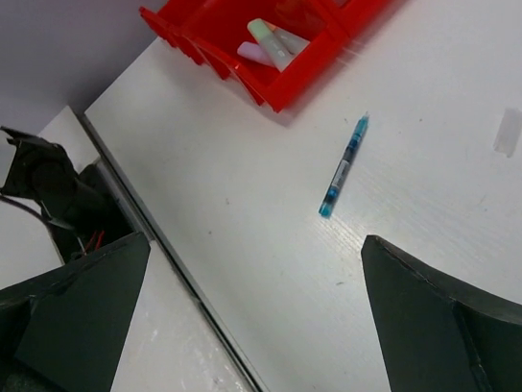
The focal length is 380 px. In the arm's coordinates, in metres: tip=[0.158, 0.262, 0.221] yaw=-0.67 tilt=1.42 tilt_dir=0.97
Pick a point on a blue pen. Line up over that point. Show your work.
Blue pen: at (339, 179)
Going straight down, the gripper lands at: (373, 333)
Gap right in the picture ≈ -0.011 m
Gap up in the picture ≈ 0.146 m
Picture right, in the arm's axes = (cos(yaw), sin(yaw)) = (cos(-0.67), sin(-0.67)) = (0.784, -0.621)
Picture up, in the arm's axes = (-sin(yaw), cos(yaw)) = (0.621, 0.784)
Move = gap right · picture right + gap up · picture up = -0.011 · (0.784, -0.621) + 0.146 · (0.621, 0.784) = (0.082, 0.121) m
New position = tip + move = (0.158, 0.262) + (0.082, 0.121) = (0.240, 0.383) m
Distance to move = √(0.082² + 0.121²) = 0.146 m
Lined up to begin with (within 0.02 m)? 0.146 ≥ 0.02, so no
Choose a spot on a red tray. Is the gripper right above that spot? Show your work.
Red tray: at (206, 15)
Going straight down, the gripper lands at: (373, 333)
Gap right in the picture ≈ -0.139 m
Gap up in the picture ≈ 0.391 m
Picture right, in the arm's axes = (cos(yaw), sin(yaw)) = (cos(-0.67), sin(-0.67)) = (0.784, -0.621)
Picture up, in the arm's axes = (-sin(yaw), cos(yaw)) = (0.621, 0.784)
Move = gap right · picture right + gap up · picture up = -0.139 · (0.784, -0.621) + 0.391 · (0.621, 0.784) = (0.134, 0.393) m
New position = tip + move = (0.158, 0.262) + (0.134, 0.393) = (0.292, 0.655) m
Distance to move = √(0.134² + 0.393²) = 0.415 m
Lined up (within 0.02 m)? 0.415 ≥ 0.02, so no
